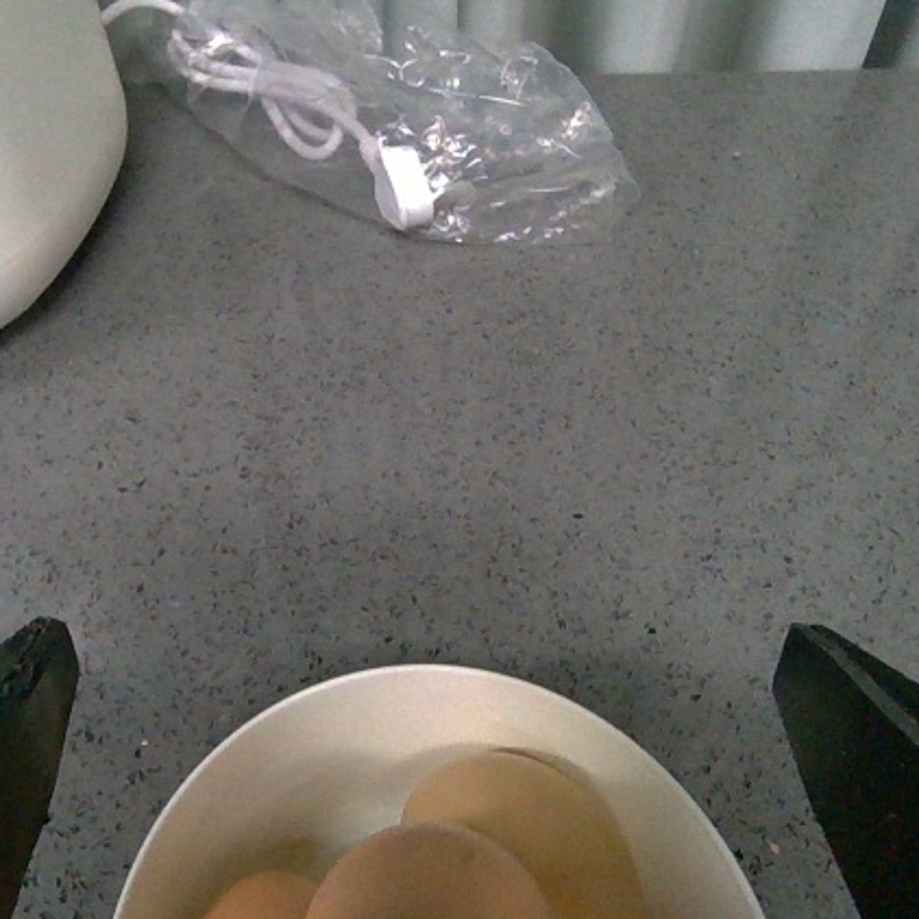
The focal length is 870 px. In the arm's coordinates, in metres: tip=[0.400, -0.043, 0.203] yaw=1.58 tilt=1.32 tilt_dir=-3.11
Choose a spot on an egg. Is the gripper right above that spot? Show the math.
Egg: pixel (430, 893)
Spot straight below the gripper: (417, 810)
Offset right in the picture: about 0.002 m
Offset up in the picture: about -0.013 m
Picture right, in the arm's axes = (cos(yaw), sin(yaw)) = (cos(1.58), sin(1.58)) = (-0.009, 1.000)
Picture up, in the arm's axes = (-sin(yaw), cos(yaw)) = (-1.000, -0.009)
Move = offset right * picture right + offset up * picture up = 0.002 * (-0.009, 1.000) + (-0.013) * (-1.000, -0.009) = (0.013, 0.002) m
Target = tip + move = (0.400, -0.043) + (0.013, 0.002) = (0.413, -0.041) m
Distance to move = sqrt(0.013^2 + 0.002^2) = 0.013 m
Lined up (within 0.02 m)? 0.013 < 0.02, so yes
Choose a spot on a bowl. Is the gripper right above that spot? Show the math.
Bowl: pixel (319, 774)
Spot straight below the gripper: (417, 810)
Offset right in the picture: about -0.021 m
Offset up in the picture: about 0.029 m
Picture right, in the arm's axes = (cos(yaw), sin(yaw)) = (cos(1.58), sin(1.58)) = (-0.009, 1.000)
Picture up, in the arm's axes = (-sin(yaw), cos(yaw)) = (-1.000, -0.009)
Move = offset right * picture right + offset up * picture up = -0.021 * (-0.009, 1.000) + 0.029 * (-1.000, -0.009) = (-0.029, -0.021) m
Target = tip + move = (0.400, -0.043) + (-0.029, -0.021) = (0.371, -0.064) m
Distance to move = sqrt((-0.029)^2 + (-0.021)^2) = 0.036 m
Lined up (within 0.02 m)? 0.036 >= 0.02, so no
